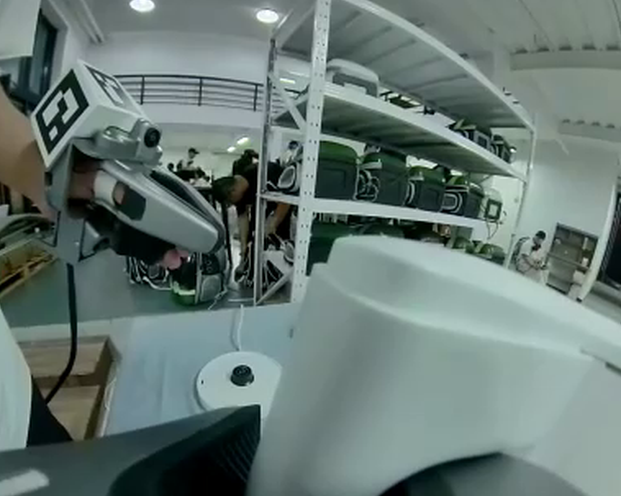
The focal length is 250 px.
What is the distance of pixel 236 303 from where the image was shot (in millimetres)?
1558

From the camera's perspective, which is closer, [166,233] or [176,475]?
[176,475]

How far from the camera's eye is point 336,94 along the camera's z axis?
0.861 m

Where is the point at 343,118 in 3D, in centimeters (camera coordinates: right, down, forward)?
(16.7, -64.7, 120.5)

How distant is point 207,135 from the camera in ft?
20.141

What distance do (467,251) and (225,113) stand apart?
6.570m

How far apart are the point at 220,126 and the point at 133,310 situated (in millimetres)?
6137

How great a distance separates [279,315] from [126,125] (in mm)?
512

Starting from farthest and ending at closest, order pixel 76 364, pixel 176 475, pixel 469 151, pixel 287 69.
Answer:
pixel 287 69, pixel 469 151, pixel 76 364, pixel 176 475

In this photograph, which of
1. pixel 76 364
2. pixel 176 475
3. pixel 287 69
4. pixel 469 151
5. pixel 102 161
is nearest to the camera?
pixel 176 475

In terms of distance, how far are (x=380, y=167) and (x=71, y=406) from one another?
1.921 metres

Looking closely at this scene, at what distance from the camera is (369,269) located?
0.062 m

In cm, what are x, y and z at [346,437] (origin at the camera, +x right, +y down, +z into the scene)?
(1.0, 4.8, 5.2)

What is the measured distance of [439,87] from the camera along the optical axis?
145.0cm

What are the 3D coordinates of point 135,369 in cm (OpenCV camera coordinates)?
(-31.0, 20.6, 34.2)

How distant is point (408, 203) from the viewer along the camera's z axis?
139.1cm

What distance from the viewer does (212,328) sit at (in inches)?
19.76

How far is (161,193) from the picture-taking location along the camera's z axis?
0.169 m

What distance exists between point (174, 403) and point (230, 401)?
90 millimetres

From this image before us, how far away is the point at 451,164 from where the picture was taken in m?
1.903

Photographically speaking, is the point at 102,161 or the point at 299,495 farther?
the point at 102,161

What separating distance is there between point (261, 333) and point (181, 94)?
7208mm

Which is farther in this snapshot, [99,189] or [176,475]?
[99,189]
